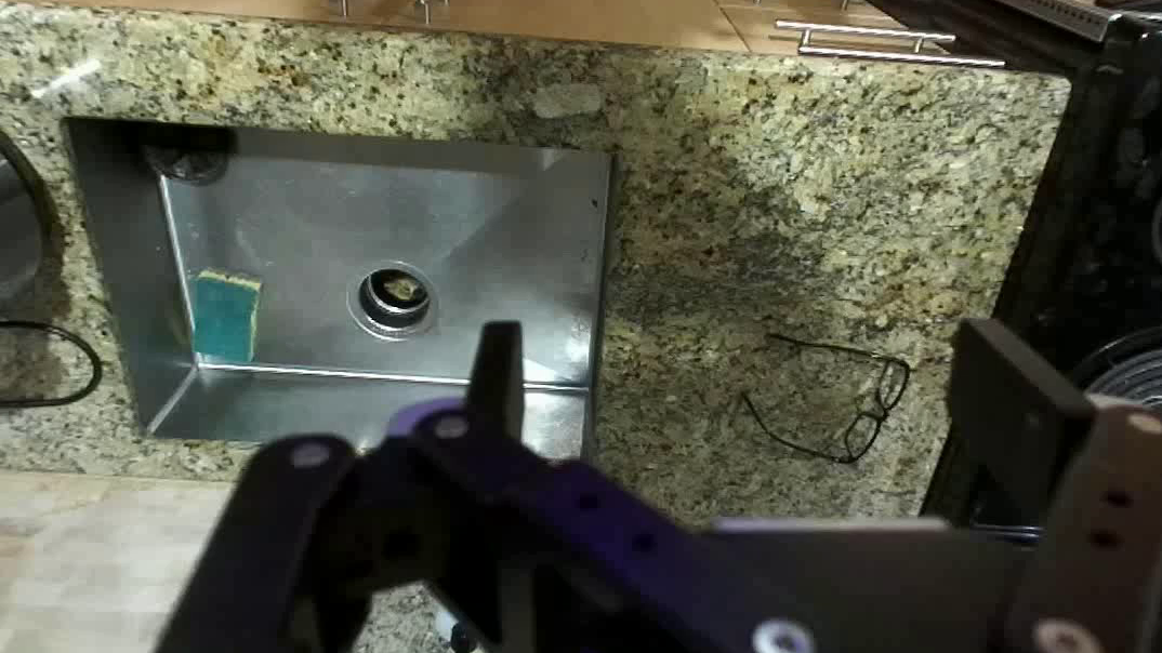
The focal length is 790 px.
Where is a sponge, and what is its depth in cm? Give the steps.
Location: (225, 289)
Edge pixels: (194, 313), (255, 319)
Size in the image = sqrt((255 - 194)^2 + (319 - 313)^2) = 61 px
Physical size: about 7.5 cm
Depth = focal length * physical size / size in the image = 790 * 7.5 / 61 = 97.1 cm
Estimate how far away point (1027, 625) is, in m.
0.072
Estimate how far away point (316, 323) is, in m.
1.005
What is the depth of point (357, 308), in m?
0.996
